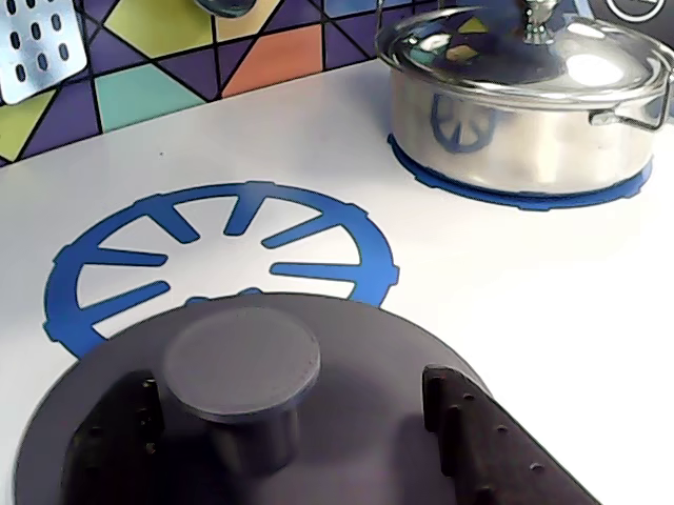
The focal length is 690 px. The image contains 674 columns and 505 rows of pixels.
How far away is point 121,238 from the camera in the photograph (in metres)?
0.215

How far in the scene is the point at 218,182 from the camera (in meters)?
0.247

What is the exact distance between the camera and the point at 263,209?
0.229 m

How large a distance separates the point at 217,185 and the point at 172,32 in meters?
0.087

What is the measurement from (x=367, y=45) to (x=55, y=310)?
0.751 ft

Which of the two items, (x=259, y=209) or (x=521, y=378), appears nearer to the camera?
(x=521, y=378)

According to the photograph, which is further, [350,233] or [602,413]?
[350,233]

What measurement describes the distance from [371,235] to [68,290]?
90 millimetres

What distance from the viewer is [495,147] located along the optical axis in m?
0.223

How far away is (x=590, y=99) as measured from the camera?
0.688ft

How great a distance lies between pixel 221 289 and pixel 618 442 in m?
0.108

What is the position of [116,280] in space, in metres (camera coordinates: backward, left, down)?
(-0.194, 0.070, 0.009)

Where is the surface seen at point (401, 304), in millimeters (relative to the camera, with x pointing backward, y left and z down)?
(-183, -11, 15)

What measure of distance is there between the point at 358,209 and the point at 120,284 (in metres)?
0.079

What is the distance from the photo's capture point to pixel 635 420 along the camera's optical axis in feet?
0.477

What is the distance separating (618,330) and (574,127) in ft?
0.240

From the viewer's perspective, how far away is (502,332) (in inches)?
6.77

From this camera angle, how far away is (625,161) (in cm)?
23.0

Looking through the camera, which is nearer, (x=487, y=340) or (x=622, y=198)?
(x=487, y=340)

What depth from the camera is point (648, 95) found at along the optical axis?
0.219m

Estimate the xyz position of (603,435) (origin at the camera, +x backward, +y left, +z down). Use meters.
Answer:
(-0.142, -0.051, 0.039)
